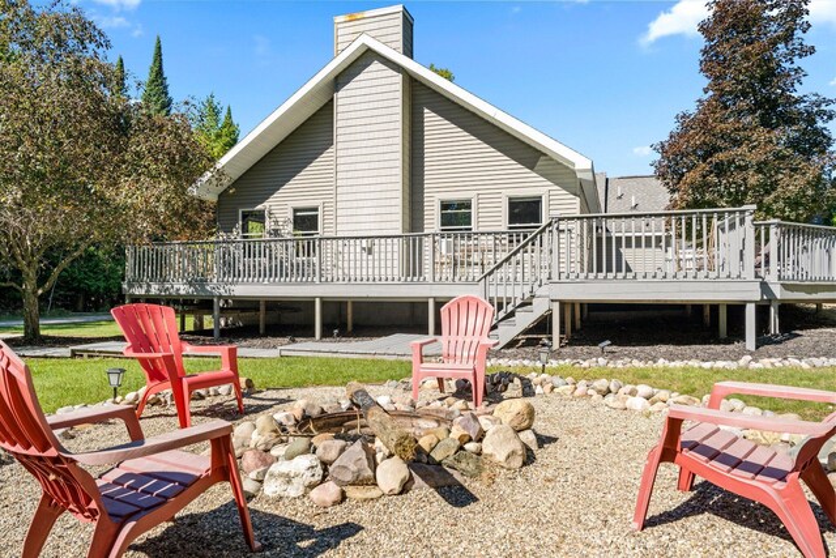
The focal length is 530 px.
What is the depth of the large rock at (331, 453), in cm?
347.7
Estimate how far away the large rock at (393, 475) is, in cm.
328.1
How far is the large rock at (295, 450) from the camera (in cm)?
360.7
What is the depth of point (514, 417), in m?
4.258
